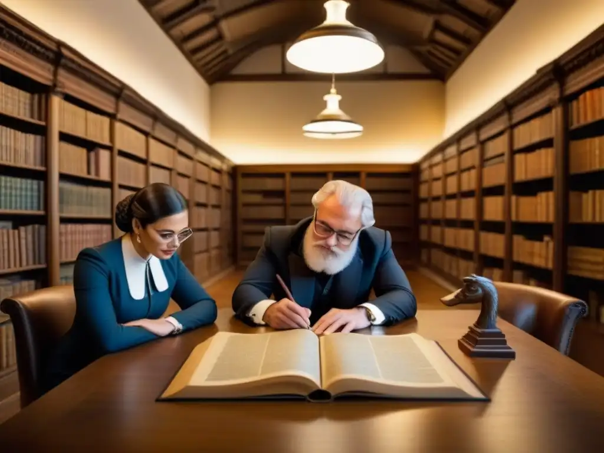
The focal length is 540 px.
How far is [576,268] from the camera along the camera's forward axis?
159 inches

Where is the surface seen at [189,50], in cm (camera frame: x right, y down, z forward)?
(-169, -265, 815)

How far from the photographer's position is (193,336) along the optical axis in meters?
1.67

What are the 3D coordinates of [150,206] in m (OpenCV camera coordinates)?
(-0.48, -0.06, 1.70)

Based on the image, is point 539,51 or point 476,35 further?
point 476,35

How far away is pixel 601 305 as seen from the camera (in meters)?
3.80

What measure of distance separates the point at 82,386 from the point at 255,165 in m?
9.17

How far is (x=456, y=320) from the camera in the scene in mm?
1932

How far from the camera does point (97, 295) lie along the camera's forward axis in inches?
64.5

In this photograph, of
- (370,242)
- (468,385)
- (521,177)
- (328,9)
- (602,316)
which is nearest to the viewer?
(468,385)

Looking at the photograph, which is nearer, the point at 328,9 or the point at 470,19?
the point at 328,9

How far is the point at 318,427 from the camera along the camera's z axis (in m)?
0.95

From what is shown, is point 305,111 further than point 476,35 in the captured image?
Yes

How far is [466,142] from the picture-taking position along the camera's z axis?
695 cm

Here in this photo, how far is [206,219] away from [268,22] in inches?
139

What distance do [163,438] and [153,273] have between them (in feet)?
3.27

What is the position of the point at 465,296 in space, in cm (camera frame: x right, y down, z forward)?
(43, 19, 142)

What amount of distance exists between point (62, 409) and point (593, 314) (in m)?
3.83

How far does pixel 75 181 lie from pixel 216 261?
4638mm

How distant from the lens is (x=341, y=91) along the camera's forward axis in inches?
404

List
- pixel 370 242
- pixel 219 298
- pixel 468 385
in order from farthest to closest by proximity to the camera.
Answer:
pixel 219 298
pixel 370 242
pixel 468 385

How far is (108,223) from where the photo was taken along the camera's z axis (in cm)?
471

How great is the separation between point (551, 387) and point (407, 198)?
916 cm
